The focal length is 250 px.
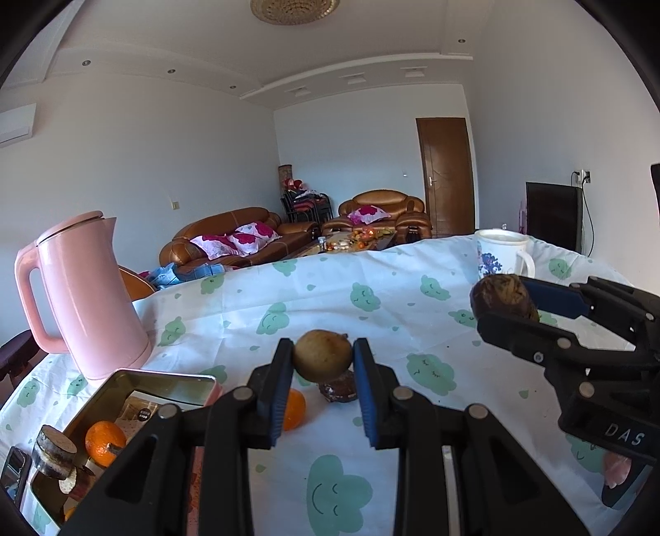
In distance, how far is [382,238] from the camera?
226.3 cm

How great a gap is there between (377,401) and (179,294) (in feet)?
1.365

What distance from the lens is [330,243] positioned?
85.44 inches

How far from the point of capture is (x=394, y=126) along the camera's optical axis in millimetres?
3563

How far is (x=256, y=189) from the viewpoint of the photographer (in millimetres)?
3835

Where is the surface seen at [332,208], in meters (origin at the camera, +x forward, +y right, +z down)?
(4.377, 0.172, -1.306)

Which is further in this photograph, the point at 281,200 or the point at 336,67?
the point at 281,200

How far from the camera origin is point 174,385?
0.659ft

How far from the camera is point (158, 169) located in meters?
2.169

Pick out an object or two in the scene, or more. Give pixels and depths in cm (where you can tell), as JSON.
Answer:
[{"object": "pink kettle", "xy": [83, 297]}, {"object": "table", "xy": [371, 297], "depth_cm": 39.9}, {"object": "dark fruit", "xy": [338, 388], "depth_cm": 20.2}, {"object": "white mug", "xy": [500, 257], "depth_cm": 31.3}, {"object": "small round brown-green fruit", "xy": [323, 360], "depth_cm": 10.4}, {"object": "metal tin", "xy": [123, 388], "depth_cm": 20.2}]

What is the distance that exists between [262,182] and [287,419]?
4.308 metres

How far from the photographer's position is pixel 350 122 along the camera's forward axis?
3.765 meters

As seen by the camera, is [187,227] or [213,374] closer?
[213,374]

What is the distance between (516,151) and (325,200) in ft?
10.116

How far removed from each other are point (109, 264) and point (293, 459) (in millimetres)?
328

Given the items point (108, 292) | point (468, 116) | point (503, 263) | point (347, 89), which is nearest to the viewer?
point (108, 292)

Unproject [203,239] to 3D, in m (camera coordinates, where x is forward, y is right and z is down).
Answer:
(2.321, -1.199, -0.430)

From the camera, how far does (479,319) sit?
10.9cm
